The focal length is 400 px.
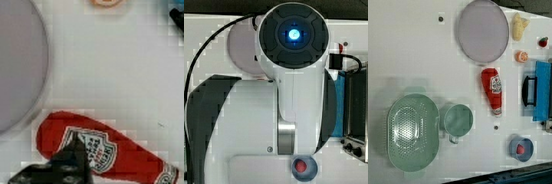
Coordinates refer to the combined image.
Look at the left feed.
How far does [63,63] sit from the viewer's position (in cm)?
58.2

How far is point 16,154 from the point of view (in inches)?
22.72

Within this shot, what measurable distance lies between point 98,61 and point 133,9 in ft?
0.293

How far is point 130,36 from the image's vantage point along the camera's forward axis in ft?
1.919

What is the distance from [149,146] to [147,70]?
0.357ft

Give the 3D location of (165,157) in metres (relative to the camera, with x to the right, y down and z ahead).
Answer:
(0.103, 0.093, 0.589)

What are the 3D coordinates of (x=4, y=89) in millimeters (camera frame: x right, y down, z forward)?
(-120, -3, 550)

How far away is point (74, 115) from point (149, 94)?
11.5 centimetres

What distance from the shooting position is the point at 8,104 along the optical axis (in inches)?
21.69

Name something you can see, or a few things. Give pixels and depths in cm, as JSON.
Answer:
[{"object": "ketchup", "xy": [108, 153], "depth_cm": 54.2}]

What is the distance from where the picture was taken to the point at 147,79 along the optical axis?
1.930ft

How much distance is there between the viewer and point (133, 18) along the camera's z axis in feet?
1.919

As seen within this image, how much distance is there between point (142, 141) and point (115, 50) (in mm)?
135

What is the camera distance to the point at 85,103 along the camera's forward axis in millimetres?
585

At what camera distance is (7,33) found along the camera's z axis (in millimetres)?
548
